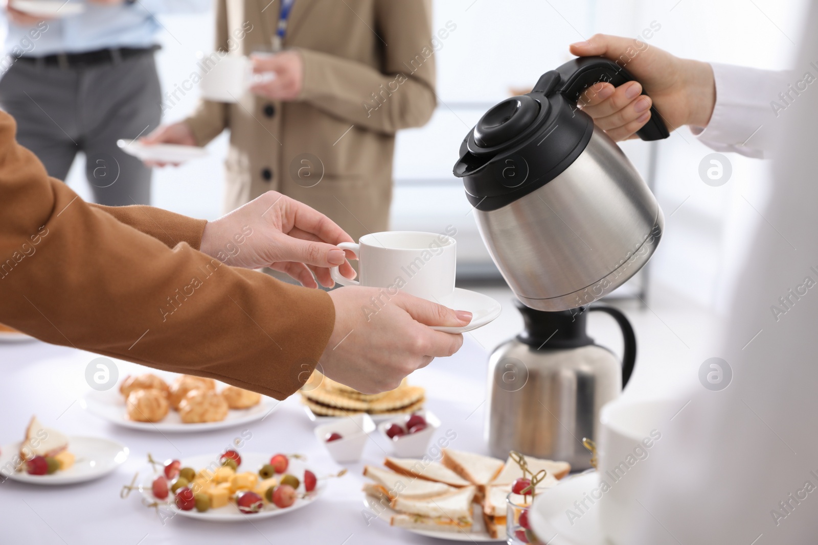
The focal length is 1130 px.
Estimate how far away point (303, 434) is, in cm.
140.1
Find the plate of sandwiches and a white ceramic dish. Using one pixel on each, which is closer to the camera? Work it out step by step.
Plate of sandwiches: at (450, 493), depth ≈ 120.0 cm
White ceramic dish: at (170, 422), depth ≈ 139.6 cm
Compare the depths: 120.0 < 139.6
Closer: plate of sandwiches
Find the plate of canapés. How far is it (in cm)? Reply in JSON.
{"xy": [232, 486], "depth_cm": 119.7}
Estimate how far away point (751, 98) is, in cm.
125.7
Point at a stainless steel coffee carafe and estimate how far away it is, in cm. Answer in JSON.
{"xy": [560, 192], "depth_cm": 99.8}
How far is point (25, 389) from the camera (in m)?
1.498
